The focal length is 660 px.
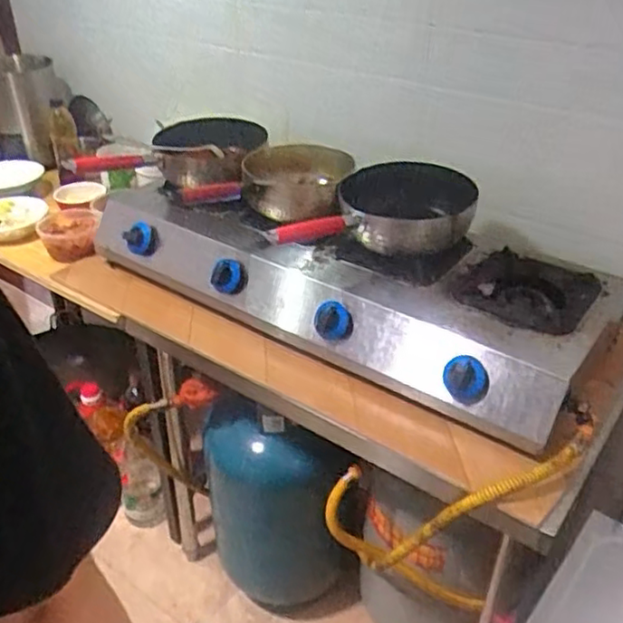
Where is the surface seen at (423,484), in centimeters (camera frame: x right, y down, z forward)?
(15.2, 23.5, 89.5)

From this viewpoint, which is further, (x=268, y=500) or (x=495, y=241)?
(x=268, y=500)

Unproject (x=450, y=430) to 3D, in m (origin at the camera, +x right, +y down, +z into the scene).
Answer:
(0.200, 0.172, 0.950)

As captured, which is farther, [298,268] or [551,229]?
[551,229]

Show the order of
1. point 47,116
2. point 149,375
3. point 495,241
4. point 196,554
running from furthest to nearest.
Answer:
point 47,116, point 196,554, point 149,375, point 495,241

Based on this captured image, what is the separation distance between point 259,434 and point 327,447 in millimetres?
138

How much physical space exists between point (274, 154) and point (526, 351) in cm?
70.1

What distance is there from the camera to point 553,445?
34.79 inches

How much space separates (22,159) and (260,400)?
116.6cm

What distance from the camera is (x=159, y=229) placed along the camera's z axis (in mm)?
1253

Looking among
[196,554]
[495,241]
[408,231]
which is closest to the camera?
[408,231]

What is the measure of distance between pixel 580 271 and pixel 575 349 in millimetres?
216

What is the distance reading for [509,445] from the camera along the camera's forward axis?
0.900 metres

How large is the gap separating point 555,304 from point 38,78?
1580 millimetres

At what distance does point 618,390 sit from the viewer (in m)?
1.007

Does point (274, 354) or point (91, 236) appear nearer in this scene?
point (274, 354)

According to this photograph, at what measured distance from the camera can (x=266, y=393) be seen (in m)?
1.043

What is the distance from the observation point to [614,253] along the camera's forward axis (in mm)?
1163

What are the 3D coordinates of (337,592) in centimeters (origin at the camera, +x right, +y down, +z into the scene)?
(5.3, 58.0, 136.0)

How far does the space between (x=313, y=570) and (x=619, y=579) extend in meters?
0.685

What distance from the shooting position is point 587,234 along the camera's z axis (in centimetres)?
117.0

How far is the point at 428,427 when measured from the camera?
3.180 feet

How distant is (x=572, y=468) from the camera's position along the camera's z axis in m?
0.854
